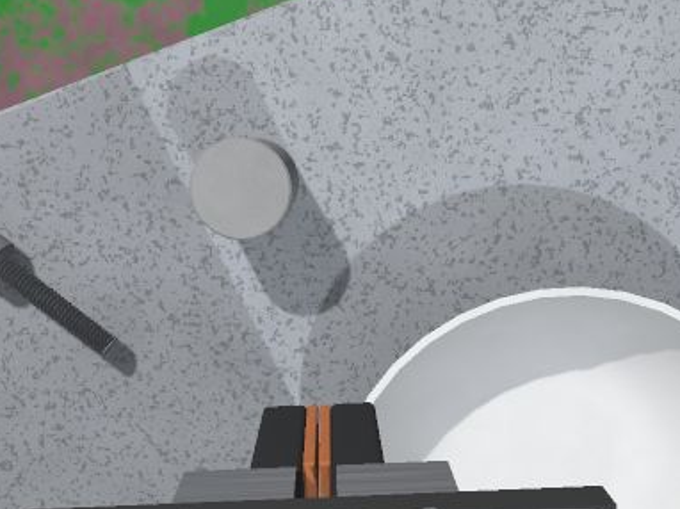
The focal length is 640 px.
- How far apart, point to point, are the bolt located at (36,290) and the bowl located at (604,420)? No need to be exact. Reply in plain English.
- About 24 cm, straight-line.
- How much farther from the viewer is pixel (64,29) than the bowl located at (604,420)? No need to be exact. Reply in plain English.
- Around 75 cm, I think.
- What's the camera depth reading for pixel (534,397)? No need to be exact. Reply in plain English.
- Depth: 27 cm.
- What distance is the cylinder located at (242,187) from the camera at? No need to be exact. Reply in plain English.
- The depth is 22 cm.
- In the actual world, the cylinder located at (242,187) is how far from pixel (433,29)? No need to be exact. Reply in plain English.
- Roughly 10 cm.
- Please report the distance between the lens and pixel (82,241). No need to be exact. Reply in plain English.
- It's about 27 cm away.
